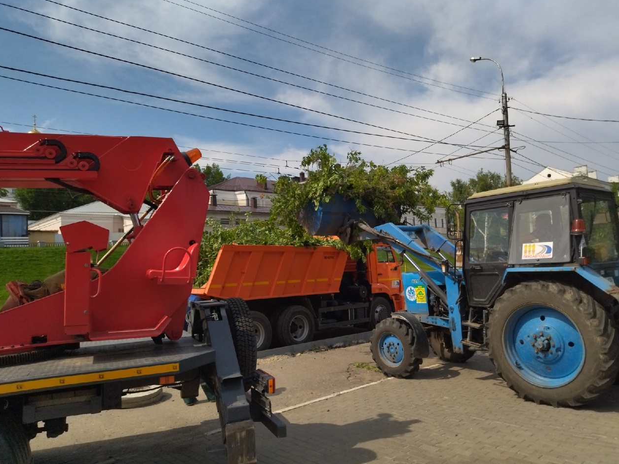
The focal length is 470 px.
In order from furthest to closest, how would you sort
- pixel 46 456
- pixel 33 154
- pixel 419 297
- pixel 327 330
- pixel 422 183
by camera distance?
pixel 327 330 > pixel 422 183 > pixel 419 297 > pixel 46 456 > pixel 33 154

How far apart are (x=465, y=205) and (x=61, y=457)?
5880mm

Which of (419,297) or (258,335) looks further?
(258,335)

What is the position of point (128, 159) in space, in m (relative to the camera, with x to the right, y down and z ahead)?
(-1.61, -0.65, 4.23)

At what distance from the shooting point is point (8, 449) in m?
3.45

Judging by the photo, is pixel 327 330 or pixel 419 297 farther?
pixel 327 330

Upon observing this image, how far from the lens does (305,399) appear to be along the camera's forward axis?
21.7 feet

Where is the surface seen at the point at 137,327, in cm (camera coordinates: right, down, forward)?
(-149, 83, 411)

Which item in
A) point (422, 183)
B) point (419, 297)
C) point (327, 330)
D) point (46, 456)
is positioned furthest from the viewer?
point (327, 330)

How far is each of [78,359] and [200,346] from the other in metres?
1.01

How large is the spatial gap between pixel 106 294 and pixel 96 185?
0.94 metres

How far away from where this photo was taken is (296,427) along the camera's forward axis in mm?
5432

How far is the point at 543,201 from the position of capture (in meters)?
5.99

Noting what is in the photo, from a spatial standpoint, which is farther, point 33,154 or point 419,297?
point 419,297

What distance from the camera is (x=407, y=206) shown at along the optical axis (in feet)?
30.0

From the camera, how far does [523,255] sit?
606 centimetres

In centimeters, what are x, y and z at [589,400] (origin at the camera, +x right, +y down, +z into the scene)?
(310, 187, 523)

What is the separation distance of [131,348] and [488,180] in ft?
189

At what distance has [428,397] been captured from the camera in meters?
6.29

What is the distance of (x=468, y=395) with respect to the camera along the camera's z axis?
6.26 meters

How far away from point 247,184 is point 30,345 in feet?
165

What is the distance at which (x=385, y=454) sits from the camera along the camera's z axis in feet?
14.9

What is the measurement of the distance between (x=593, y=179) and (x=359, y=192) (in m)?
3.63
